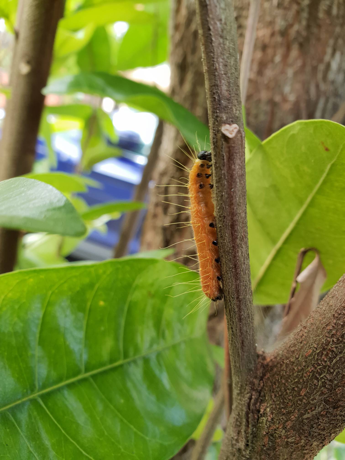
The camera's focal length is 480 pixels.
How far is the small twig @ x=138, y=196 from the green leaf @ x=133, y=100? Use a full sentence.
The real-world distance between the small twig @ x=138, y=196 and the green leaf @ x=133, y=100 is approximately 9.2 centimetres.
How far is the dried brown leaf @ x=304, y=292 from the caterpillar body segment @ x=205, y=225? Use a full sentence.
The real-world distance between the dried brown leaf @ x=304, y=292 and the caterpillar body segment @ x=205, y=225 is approximately 3.4 centimetres.
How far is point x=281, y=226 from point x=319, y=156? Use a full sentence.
The real-world distance between point x=281, y=226 and point x=319, y=156 is approximately 2.3 centimetres.
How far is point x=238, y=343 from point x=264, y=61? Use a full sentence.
The real-world distance between point x=238, y=343 and point x=264, y=61 is approximately 12.7 centimetres.
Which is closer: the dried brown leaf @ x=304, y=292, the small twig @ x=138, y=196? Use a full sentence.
Measured from the camera, the closer of the dried brown leaf @ x=304, y=292 and the small twig @ x=138, y=196 is the dried brown leaf.
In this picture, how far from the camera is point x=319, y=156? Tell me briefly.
Point x=319, y=156 lies at roughly 11.0 centimetres from the camera.
